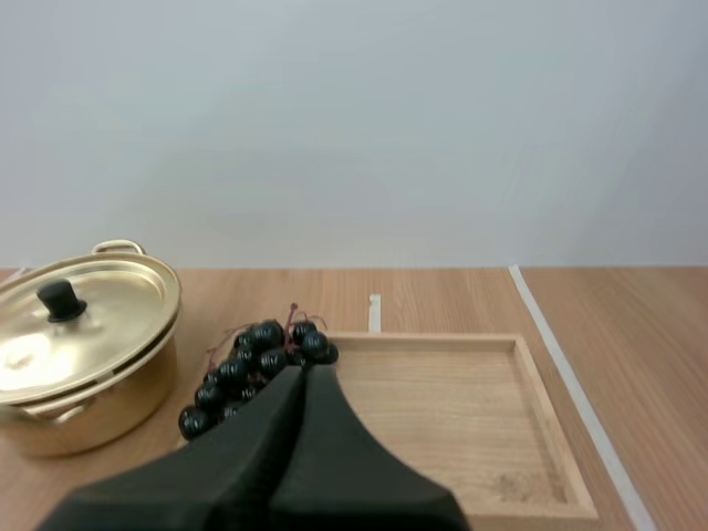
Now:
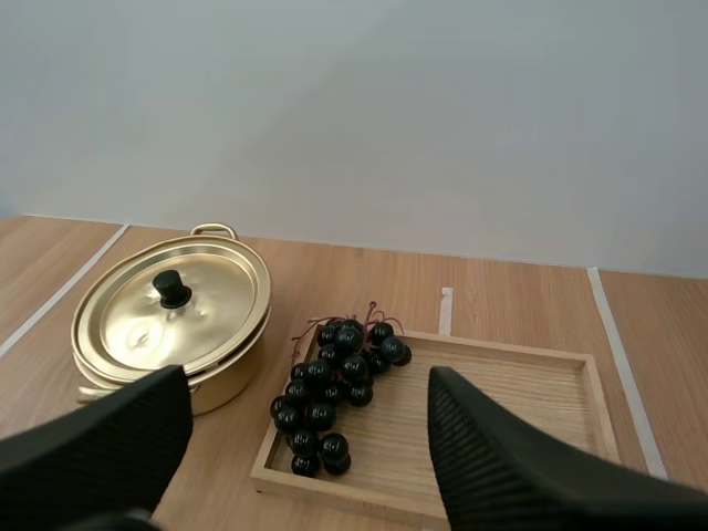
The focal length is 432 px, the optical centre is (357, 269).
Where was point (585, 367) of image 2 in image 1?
[516, 347]
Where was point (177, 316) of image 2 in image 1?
[68, 331]
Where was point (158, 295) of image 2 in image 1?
[46, 311]
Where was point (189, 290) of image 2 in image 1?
[84, 303]
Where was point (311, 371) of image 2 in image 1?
[223, 371]
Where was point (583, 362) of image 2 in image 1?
[513, 342]
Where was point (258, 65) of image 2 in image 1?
[163, 80]
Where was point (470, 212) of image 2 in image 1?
[390, 219]
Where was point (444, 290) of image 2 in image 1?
[371, 297]
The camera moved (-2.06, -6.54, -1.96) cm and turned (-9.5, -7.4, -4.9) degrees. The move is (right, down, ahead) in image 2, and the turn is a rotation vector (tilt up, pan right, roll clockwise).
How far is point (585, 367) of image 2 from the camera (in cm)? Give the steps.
In image 1: (516, 347)
Lens distortion: small
With the camera's turn undone = (516, 347) rotated by (9.5, 7.4, 4.9) degrees = (574, 293)
Parallax in y = 293 - 367 = -74 px
Pixels from centre = 293 - 269 = 24 px
Depth = (focal length * move down - pixels from centre * move ahead) / parallax = (432 * (-6.54) - 24 * (-1.96)) / (-74) = (-2825.28 - (-47.04)) / (-74) = -2778.24 / (-74) = 37.5 cm
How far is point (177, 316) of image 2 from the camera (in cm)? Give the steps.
In image 1: (68, 331)
Lens distortion: small
With the camera's turn undone = (68, 331) rotated by (9.5, 7.4, 4.9) degrees = (143, 236)
Parallax in y = 236 - 316 = -80 px
Pixels from centre = 236 - 269 = -33 px
Depth = (focal length * move down - pixels from centre * move ahead) / parallax = (432 * (-6.54) - (-33) * (-1.96)) / (-80) = (-2825.28 - 64.68) / (-80) = -2889.96 / (-80) = 36.1 cm
